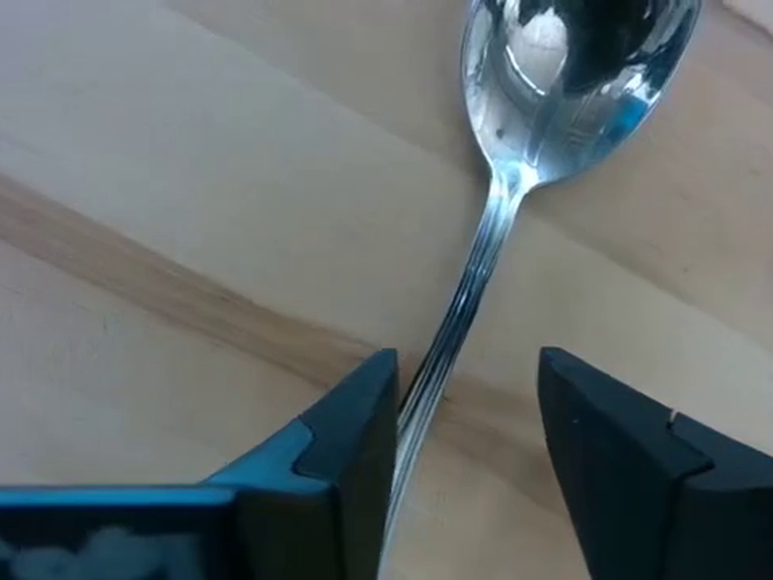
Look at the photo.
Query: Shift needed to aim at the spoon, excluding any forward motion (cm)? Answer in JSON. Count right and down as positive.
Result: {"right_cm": 1.5, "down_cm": -6.1}
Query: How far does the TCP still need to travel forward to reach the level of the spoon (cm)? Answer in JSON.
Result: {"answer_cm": 0.9}
